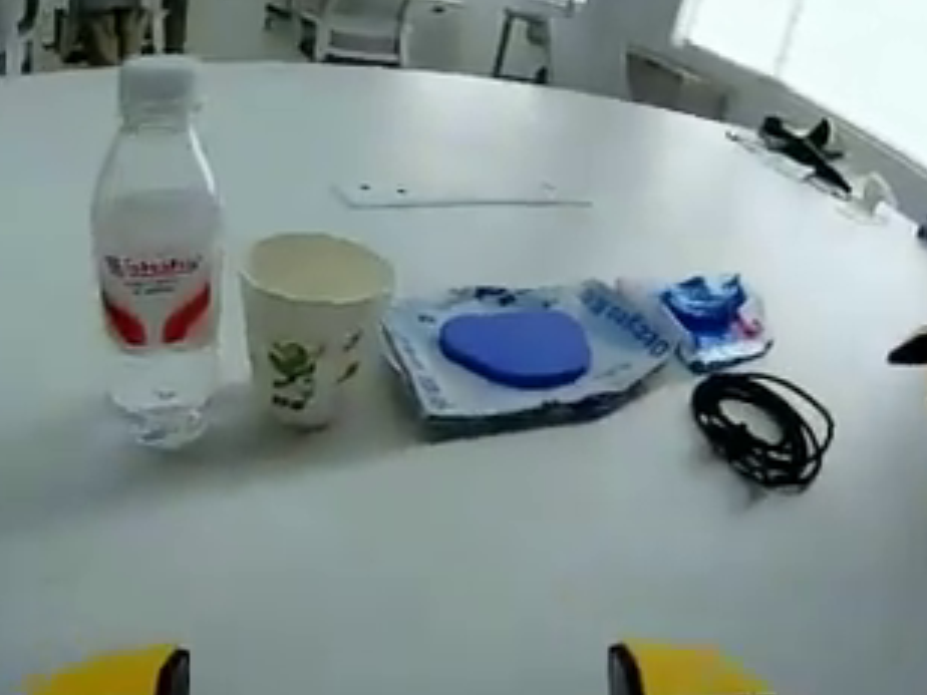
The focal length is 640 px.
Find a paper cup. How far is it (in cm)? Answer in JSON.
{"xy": [311, 350], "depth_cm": 28.3}
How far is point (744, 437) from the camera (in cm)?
35.6
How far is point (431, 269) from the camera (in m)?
0.480
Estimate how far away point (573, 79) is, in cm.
156.7
